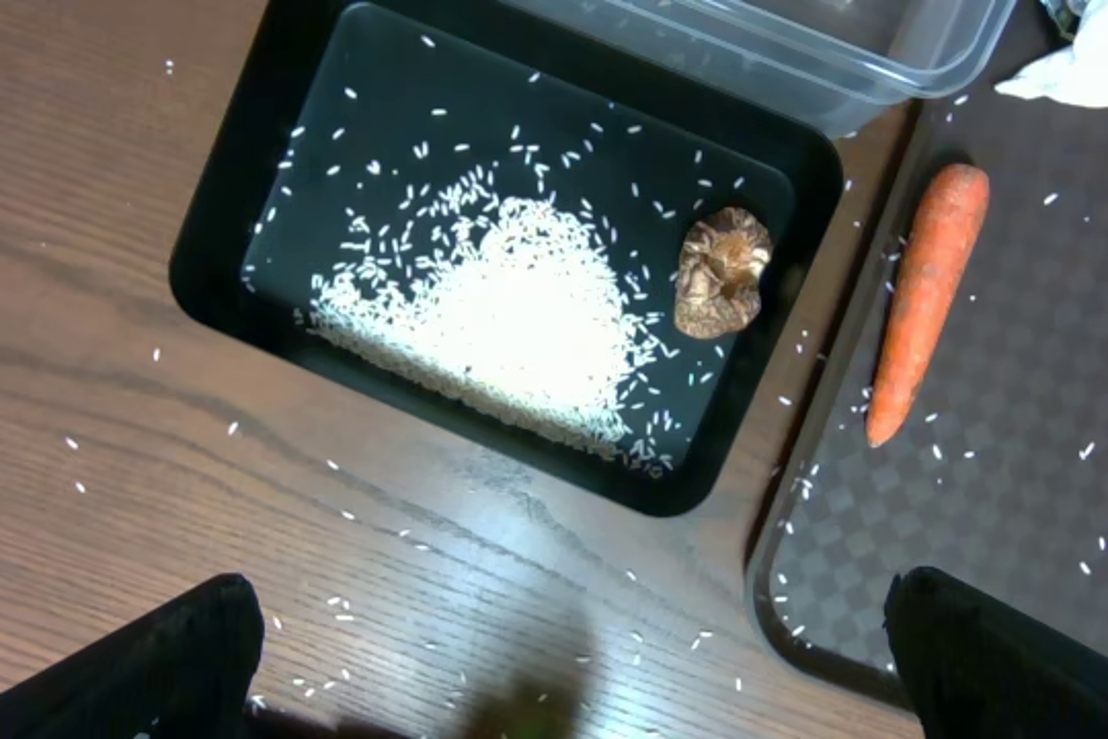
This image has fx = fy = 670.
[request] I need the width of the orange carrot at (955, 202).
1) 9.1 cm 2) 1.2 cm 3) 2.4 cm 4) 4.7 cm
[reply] 3
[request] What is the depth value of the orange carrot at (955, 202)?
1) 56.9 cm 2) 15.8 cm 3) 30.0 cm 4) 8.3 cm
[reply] 3
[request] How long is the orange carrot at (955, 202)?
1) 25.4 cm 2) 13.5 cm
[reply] 2
